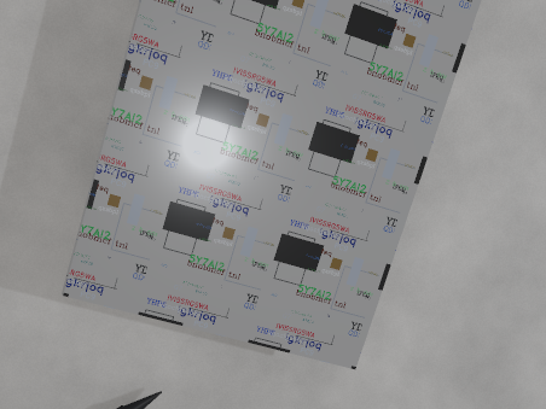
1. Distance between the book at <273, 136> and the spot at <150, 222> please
6.8 cm.
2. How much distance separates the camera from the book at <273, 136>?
24.4 cm.
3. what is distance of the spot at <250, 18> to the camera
23.8 cm.
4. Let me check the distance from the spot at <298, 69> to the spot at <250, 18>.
3.0 cm.
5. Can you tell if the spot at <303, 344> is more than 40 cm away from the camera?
No.
